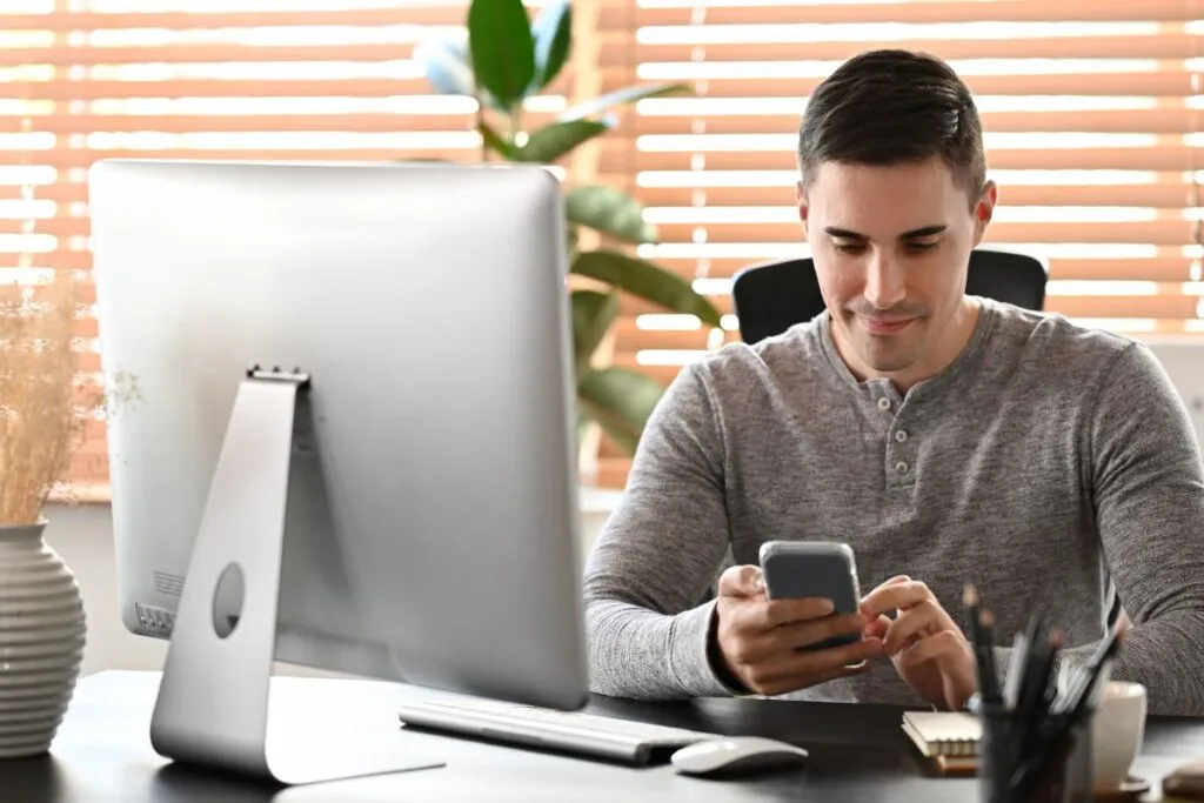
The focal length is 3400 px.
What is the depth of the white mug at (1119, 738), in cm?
262.5
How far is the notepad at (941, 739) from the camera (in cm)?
275.7
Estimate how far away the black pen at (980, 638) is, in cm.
239.8
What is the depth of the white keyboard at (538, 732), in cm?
284.0
